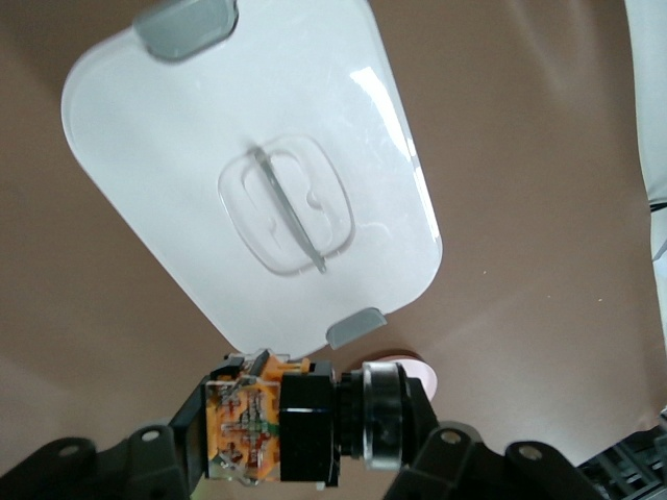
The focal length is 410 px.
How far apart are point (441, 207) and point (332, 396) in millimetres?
471

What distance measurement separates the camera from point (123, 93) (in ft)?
0.880

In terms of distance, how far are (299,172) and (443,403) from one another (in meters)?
0.648

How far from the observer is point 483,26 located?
0.456m

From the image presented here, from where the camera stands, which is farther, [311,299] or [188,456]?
[311,299]

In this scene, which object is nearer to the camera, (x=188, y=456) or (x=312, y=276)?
(x=188, y=456)

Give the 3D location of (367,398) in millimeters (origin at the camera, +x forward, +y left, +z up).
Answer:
(134, -10, -48)

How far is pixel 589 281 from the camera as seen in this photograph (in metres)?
0.733

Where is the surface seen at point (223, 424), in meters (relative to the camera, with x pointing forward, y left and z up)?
(0.133, 0.037, -0.056)

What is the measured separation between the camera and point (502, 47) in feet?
1.555

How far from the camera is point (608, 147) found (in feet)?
1.933

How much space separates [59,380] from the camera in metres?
0.551

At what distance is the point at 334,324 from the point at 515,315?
1.471 feet

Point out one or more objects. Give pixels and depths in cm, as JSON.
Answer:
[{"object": "orange switch", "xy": [273, 431], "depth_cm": 13.1}]

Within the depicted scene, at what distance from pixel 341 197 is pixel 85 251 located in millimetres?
325

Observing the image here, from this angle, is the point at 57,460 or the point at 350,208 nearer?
the point at 57,460

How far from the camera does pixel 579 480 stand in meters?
0.094

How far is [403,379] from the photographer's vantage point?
144 millimetres
